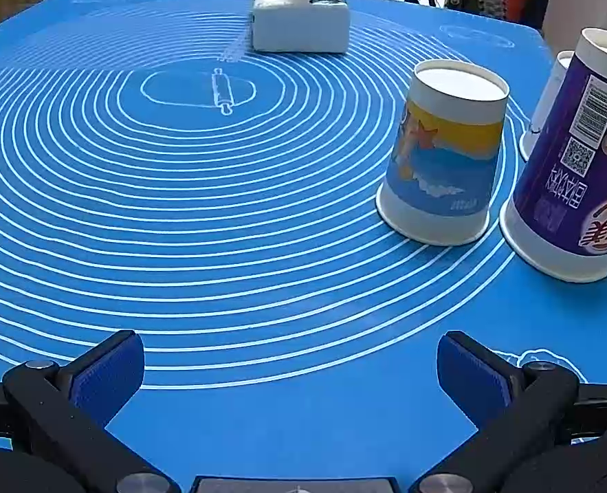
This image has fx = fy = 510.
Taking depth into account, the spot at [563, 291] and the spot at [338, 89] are 24.4cm apart.
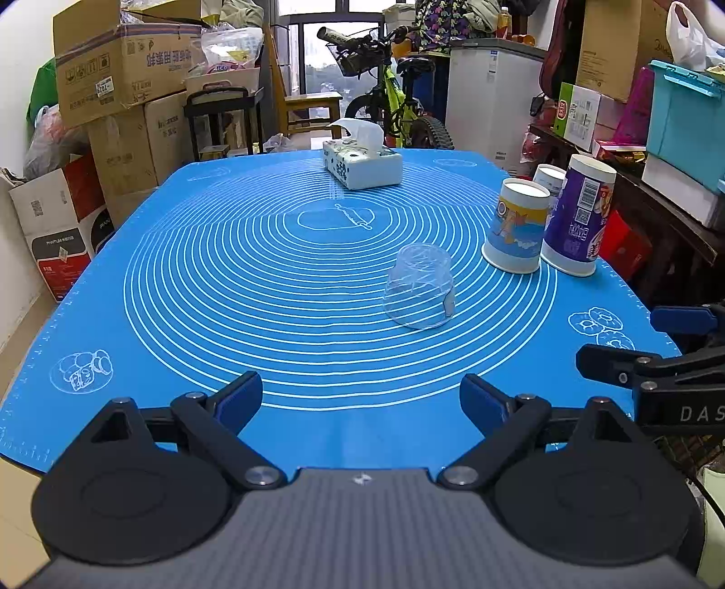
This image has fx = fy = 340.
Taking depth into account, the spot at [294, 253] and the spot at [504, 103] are 135.3cm apart.
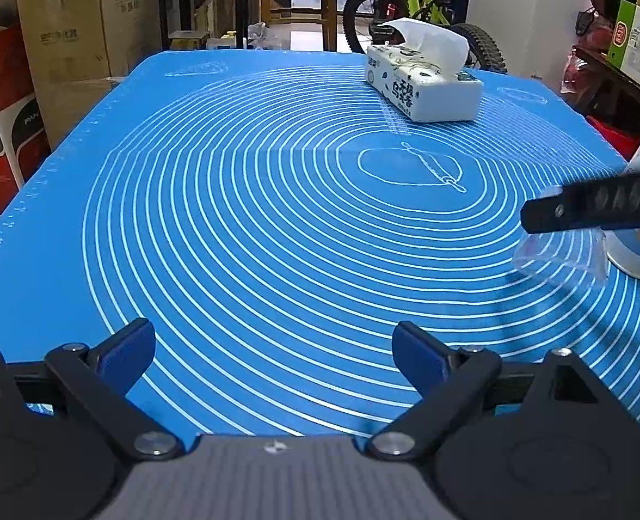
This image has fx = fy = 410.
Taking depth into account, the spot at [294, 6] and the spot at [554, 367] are 303.9cm apart.
